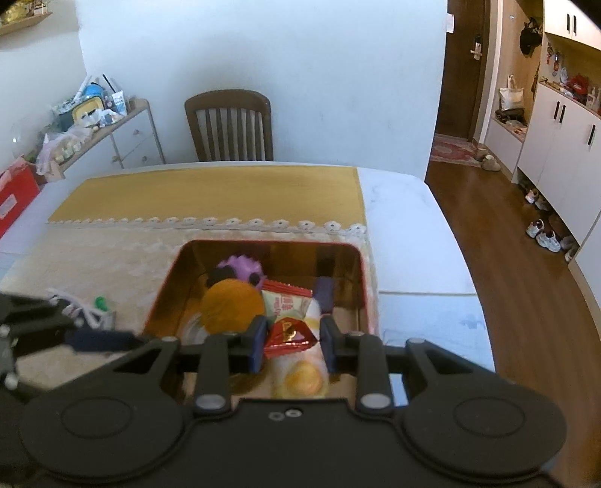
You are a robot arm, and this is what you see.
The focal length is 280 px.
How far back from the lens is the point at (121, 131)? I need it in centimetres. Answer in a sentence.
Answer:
The point at (121, 131) lies at roughly 88.1 cm from the camera.
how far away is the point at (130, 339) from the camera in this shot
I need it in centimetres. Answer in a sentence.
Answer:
The estimated depth of the point at (130, 339) from the camera is 16.0 cm.
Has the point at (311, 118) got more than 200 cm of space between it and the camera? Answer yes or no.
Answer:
no
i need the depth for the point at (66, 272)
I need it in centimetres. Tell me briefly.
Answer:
The depth of the point at (66, 272) is 34.1 cm.
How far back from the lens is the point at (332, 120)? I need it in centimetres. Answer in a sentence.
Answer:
Looking through the camera, the point at (332, 120) is about 106.0 cm away.
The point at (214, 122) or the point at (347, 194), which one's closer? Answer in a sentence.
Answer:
Looking at the point at (347, 194) and the point at (214, 122), the camera sits closer to the point at (347, 194).
